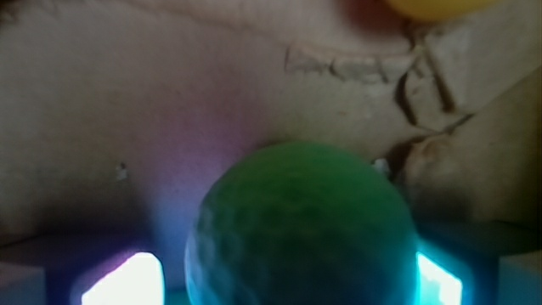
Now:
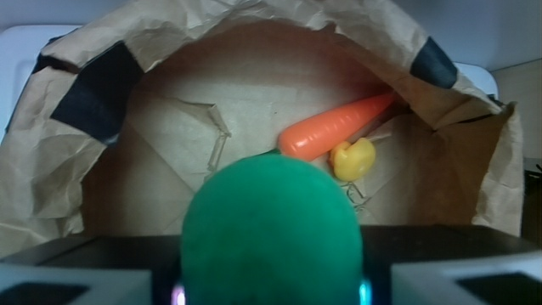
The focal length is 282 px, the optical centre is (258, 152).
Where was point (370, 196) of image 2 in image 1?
[475, 110]
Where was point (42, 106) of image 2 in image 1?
out of view
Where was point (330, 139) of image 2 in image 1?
out of view
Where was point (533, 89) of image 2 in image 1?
out of view
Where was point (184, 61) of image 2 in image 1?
out of view
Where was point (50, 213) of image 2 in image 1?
out of view
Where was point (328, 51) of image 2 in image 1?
out of view
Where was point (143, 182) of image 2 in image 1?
out of view
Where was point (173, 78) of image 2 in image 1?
out of view
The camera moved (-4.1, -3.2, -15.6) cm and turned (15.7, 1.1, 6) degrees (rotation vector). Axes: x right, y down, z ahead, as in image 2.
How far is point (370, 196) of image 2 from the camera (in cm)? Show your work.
Same point in image 1: (475, 110)
Lens distortion: too large to triangulate
Estimated depth ≈ 21.8 cm
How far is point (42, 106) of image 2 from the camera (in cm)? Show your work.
Same point in image 1: out of view, so can't triangulate
Estimated depth ≈ 9.4 cm
